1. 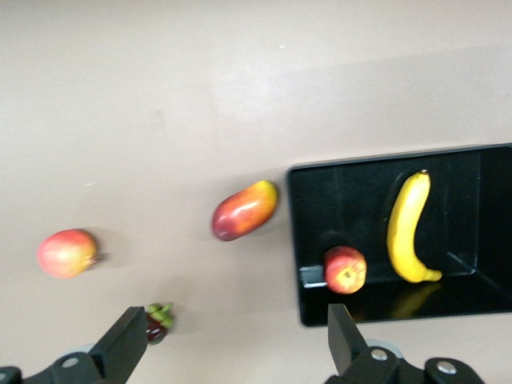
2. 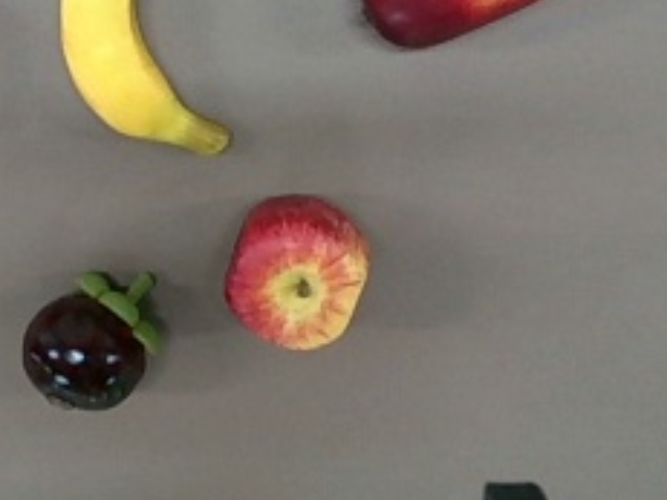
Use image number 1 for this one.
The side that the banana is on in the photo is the right.
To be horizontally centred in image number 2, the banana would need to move right.
